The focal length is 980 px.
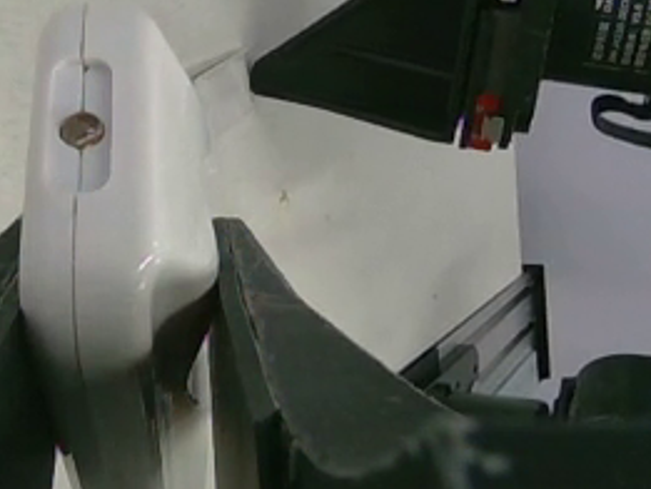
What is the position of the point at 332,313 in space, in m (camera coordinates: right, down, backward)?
(0.002, 0.030, -0.459)

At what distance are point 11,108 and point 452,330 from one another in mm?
423

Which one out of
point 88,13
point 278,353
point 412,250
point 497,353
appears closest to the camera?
point 278,353

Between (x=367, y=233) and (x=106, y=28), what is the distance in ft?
1.280

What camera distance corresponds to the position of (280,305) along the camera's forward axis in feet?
0.349

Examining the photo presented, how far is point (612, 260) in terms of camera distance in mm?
818

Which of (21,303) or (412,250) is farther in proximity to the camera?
(412,250)

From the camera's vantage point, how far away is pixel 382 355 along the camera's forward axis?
0.519m

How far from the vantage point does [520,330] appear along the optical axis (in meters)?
0.806

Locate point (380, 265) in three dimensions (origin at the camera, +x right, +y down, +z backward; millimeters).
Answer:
(27, 10, -516)

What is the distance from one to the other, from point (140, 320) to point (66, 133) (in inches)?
0.88

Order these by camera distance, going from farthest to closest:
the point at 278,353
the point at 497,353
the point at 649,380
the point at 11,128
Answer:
1. the point at 497,353
2. the point at 649,380
3. the point at 11,128
4. the point at 278,353

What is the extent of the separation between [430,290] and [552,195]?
0.889 ft

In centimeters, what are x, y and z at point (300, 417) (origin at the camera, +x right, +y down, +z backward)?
(-0.2, 1.3, -7.7)

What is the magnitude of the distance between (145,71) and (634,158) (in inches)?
28.76

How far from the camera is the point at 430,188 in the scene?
0.592 m

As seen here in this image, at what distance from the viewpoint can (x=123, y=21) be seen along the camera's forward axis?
0.376 feet

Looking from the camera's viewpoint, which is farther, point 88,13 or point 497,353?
point 497,353

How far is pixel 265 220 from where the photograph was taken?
1.299 feet

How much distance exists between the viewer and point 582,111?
2.632ft

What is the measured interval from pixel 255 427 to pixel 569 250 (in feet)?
2.562

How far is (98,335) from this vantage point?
4.02 inches
